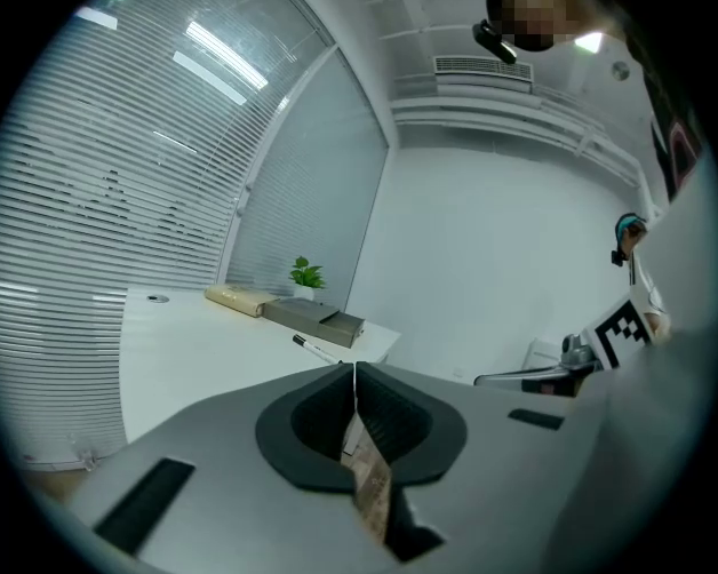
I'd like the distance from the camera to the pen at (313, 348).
37.2 centimeters
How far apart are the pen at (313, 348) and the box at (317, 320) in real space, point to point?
10.5 centimeters
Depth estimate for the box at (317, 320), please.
46.6 centimeters
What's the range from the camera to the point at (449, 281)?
136.9 centimeters
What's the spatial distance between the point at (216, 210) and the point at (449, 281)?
157.7 centimeters
